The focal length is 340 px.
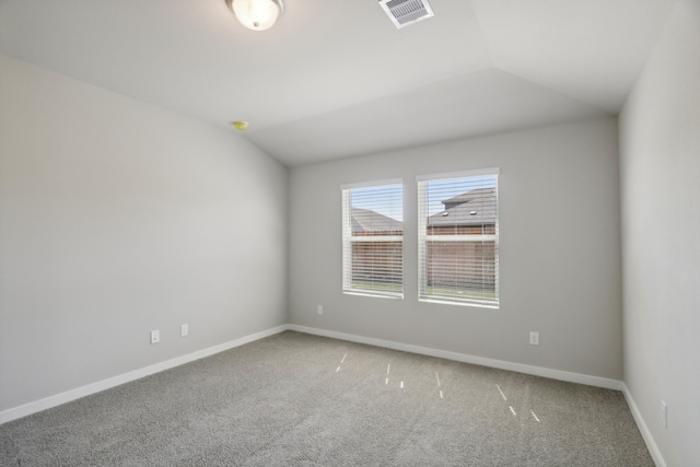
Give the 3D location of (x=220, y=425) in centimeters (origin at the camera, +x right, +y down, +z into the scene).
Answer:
(-89, 132, 233)

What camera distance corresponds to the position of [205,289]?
376cm

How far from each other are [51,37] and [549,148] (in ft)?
13.0

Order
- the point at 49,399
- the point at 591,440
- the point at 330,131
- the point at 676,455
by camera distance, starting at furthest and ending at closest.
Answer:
the point at 330,131
the point at 49,399
the point at 591,440
the point at 676,455

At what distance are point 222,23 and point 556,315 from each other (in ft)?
11.6

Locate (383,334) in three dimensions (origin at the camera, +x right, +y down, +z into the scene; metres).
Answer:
(0.40, 1.21, 4.09)

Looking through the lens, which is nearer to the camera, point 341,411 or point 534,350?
point 341,411

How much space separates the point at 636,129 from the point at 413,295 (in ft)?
8.05

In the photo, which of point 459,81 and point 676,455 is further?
point 459,81

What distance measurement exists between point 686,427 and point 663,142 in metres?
1.40

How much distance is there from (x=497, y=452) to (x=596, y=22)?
2.47 m

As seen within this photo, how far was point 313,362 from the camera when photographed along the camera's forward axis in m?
3.55

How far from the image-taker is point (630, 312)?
2572mm

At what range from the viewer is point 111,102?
2980mm

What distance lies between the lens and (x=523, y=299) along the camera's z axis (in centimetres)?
327

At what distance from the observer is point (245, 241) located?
424 cm

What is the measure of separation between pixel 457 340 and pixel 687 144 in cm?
261

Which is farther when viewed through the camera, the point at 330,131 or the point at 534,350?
the point at 330,131

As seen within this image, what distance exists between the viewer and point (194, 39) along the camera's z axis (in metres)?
2.28

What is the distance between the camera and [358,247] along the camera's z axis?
4.46 metres

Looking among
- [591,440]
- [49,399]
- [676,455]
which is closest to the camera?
[676,455]

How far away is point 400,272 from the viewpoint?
13.4ft

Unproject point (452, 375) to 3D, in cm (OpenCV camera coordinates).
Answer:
(96, 133, 317)
